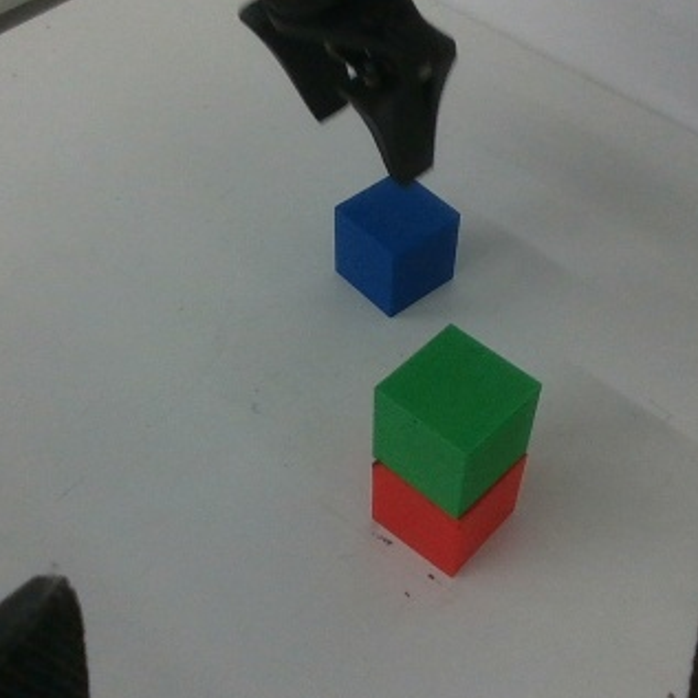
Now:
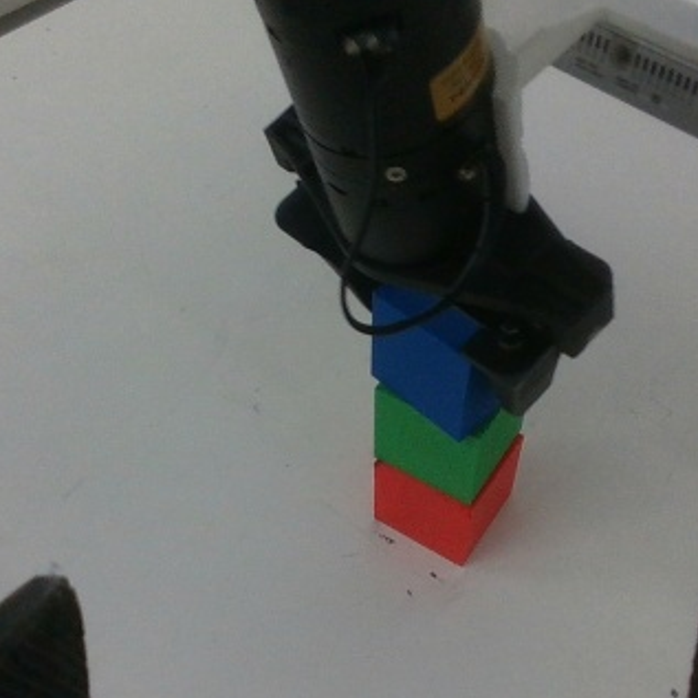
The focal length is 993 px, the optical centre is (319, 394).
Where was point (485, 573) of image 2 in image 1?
[483, 577]
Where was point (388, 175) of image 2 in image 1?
moved
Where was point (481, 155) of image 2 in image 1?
moved
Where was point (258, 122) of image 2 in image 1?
[256, 122]
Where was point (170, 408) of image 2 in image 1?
[169, 408]
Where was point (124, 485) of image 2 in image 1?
[122, 485]
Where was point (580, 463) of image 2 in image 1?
[578, 465]
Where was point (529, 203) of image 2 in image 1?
moved
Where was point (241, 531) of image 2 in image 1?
[239, 532]
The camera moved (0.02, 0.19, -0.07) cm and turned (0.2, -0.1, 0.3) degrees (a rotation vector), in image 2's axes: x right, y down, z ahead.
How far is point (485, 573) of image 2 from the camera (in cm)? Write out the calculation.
In image 1: (483, 577)
Lens distortion: small
Without the rotation = (483, 577) rotated by (-0.2, 0.1, -0.3) degrees = (486, 580)
Shift in y = 580 - 573 = 7 px, too small to triangulate
Estimated depth ≈ 47.6 cm
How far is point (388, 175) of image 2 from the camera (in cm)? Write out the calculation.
In image 1: it moved, so can't triangulate
Estimated depth ≈ 27.7 cm
